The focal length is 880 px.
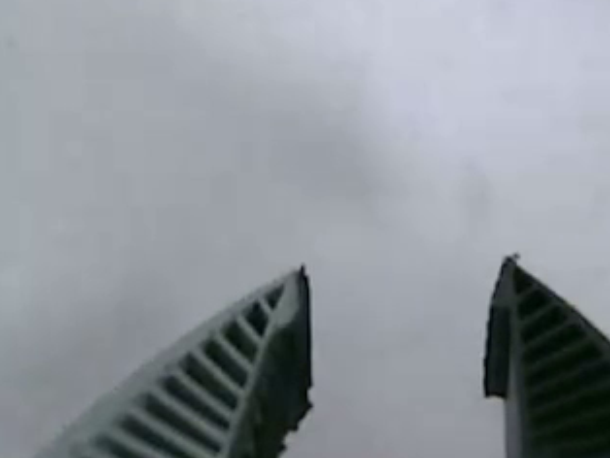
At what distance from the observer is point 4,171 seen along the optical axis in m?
0.176

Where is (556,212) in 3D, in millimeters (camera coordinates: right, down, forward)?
(49, -3, 167)

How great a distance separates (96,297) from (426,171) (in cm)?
6.9

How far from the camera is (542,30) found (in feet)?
0.538

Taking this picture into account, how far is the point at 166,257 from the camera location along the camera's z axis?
0.174 m

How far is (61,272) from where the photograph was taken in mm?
175

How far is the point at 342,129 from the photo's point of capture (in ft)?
0.554

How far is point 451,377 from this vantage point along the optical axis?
172 millimetres

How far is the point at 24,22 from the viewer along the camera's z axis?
17.4cm

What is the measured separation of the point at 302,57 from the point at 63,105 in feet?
0.157

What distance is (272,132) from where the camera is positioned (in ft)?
0.560

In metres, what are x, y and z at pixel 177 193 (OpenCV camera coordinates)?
(-0.025, -0.007, 0.173)

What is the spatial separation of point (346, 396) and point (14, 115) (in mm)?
85

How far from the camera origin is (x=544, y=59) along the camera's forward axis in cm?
16.5

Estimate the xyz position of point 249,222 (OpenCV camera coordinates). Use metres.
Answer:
(-0.011, -0.001, 0.172)

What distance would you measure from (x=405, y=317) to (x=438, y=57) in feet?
0.166

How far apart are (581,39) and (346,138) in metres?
0.049
